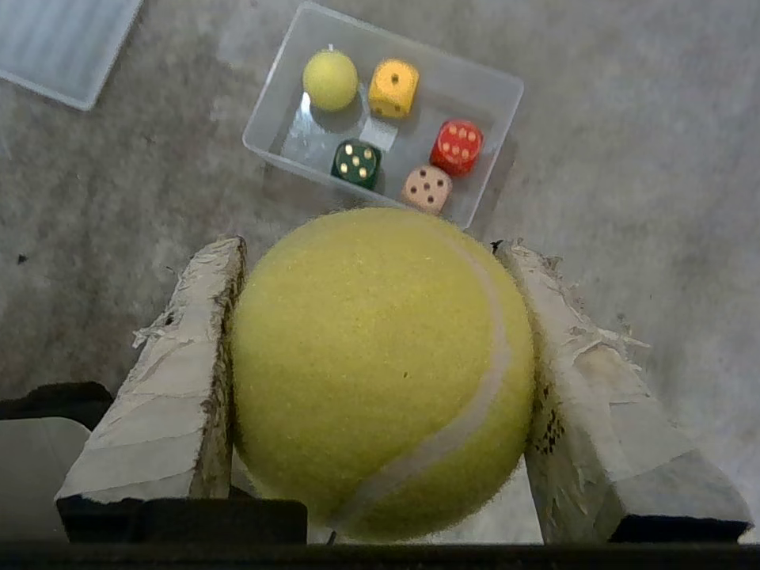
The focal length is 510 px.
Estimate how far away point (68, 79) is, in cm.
65.5
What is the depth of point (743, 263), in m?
0.588
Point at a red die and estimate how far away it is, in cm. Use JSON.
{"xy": [457, 149], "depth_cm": 56.4}
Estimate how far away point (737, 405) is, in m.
0.581
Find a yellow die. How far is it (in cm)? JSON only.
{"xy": [397, 76], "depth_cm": 57.3}
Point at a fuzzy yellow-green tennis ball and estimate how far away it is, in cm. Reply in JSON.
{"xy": [330, 72], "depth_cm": 57.1}
